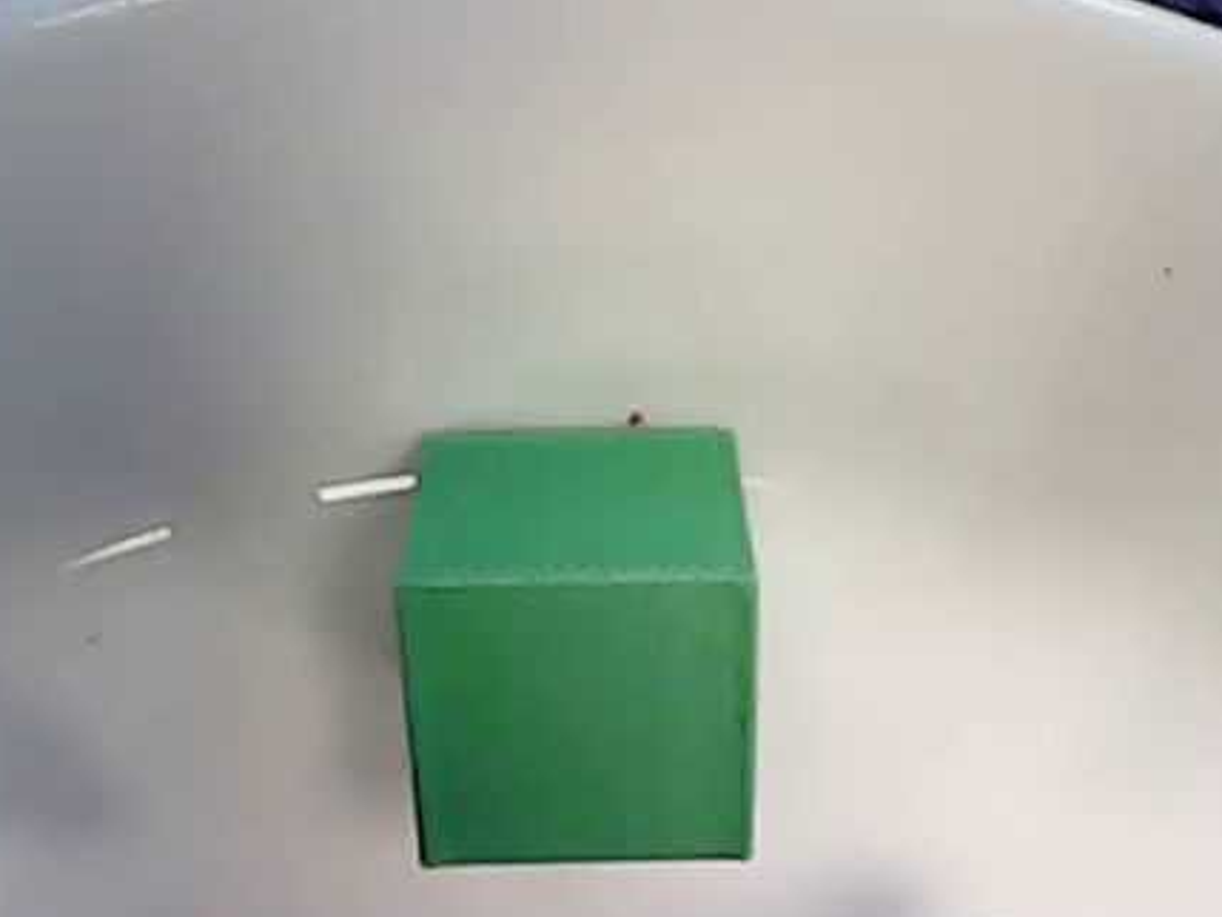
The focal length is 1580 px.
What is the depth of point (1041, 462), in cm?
10.5
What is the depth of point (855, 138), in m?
0.086
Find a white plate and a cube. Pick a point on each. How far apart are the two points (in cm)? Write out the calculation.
White plate: pixel (1126, 357), depth: about 9.8 cm
Cube: pixel (576, 579), depth: about 8.8 cm
Difference across the image: about 3.7 cm
Depth difference = 9.8 - 8.8 = 1.0 cm
Total distance = sqrt(difference across the image^2 + depth difference^2) = sqrt(3.7^2 + 1.0^2) = 3.8 cm
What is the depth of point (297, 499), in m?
0.101
